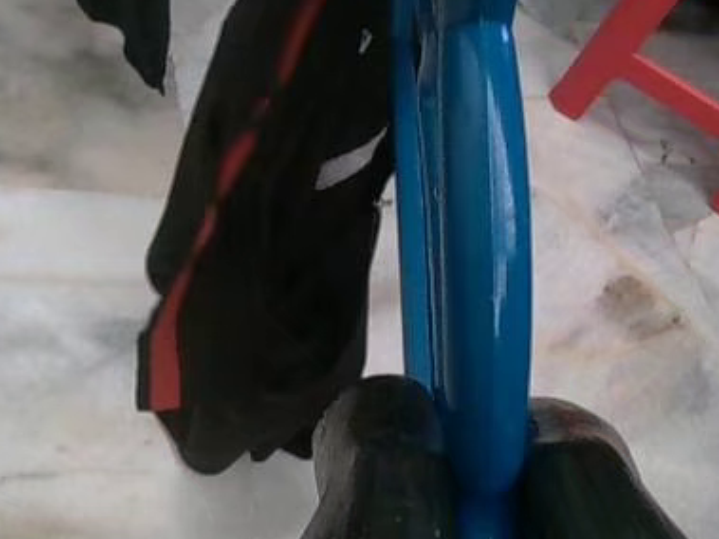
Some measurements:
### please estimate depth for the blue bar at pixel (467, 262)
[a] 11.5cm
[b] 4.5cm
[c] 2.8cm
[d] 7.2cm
[d] 7.2cm

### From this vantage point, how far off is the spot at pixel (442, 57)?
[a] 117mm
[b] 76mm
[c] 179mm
[b] 76mm

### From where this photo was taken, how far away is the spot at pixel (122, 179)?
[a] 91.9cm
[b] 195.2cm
[a] 91.9cm

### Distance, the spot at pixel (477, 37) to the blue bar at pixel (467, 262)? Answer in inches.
0.8in

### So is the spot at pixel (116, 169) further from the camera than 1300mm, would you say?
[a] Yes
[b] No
[b] No

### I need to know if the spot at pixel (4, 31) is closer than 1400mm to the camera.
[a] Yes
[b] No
[a] Yes

